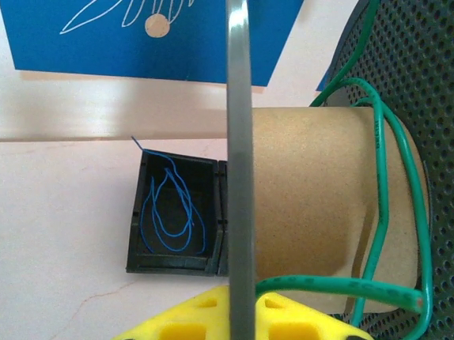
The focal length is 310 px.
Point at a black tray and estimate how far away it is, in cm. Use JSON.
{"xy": [173, 266], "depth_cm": 42.1}
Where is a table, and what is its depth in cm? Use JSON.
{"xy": [54, 237], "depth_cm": 42.9}
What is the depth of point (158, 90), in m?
0.542
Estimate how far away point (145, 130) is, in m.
0.599
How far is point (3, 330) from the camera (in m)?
0.346
